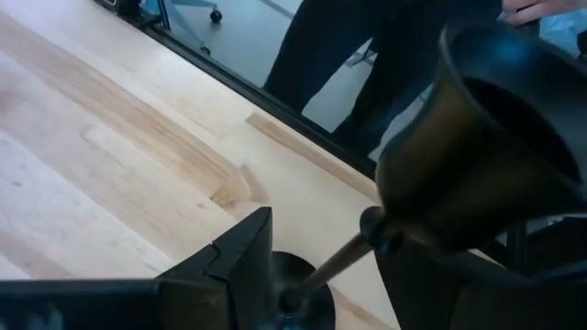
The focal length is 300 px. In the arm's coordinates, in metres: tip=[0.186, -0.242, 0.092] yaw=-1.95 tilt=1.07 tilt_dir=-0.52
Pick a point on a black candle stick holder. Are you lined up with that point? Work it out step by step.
Black candle stick holder: pixel (477, 157)
Going straight down, the gripper lands at: (271, 303)
Gap right in the picture ≈ 0.012 m
Gap up in the picture ≈ -0.018 m (measured in the arm's xy plane; from this camera angle, the point appears above the landing spot)
Picture right, in the arm's axes = (cos(yaw), sin(yaw)) = (cos(-1.95), sin(-1.95)) = (-0.370, -0.929)
Picture up, in the arm's axes = (-sin(yaw), cos(yaw)) = (0.929, -0.370)
Move = gap right * picture right + gap up * picture up = 0.012 * (-0.370, -0.929) + (-0.018) * (0.929, -0.370) = (-0.021, -0.004) m
Target = tip + move = (0.186, -0.242) + (-0.021, -0.004) = (0.165, -0.246) m
Distance to move = sqrt((-0.021)^2 + (-0.004)^2) = 0.021 m
Lined up (within 0.02 m)? 0.021 >= 0.02, so no
